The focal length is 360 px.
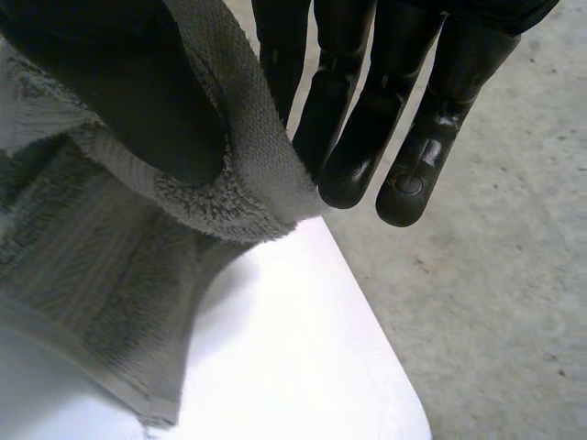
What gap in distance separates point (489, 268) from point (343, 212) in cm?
24.4

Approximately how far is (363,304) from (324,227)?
142 millimetres

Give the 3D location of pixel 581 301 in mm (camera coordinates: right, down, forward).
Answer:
(418, 121, 514)

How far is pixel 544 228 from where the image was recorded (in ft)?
1.73

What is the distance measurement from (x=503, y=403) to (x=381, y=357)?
0.21 m

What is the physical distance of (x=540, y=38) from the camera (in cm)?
51.8

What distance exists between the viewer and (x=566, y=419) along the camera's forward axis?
52.7 centimetres

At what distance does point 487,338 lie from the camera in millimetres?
560

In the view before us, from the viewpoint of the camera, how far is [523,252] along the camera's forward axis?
53.7cm

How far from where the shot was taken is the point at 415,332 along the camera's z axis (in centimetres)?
59.8

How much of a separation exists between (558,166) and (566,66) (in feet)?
0.46

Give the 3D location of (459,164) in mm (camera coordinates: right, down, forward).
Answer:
(264, -82, 563)

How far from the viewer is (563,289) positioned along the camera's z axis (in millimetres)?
521

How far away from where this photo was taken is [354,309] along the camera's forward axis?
1.815ft

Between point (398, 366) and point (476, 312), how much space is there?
150mm

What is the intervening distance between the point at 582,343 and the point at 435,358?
204mm

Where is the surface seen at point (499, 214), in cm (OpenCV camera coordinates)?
(31.8, -0.4, 54.7)

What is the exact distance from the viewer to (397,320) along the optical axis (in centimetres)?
60.7
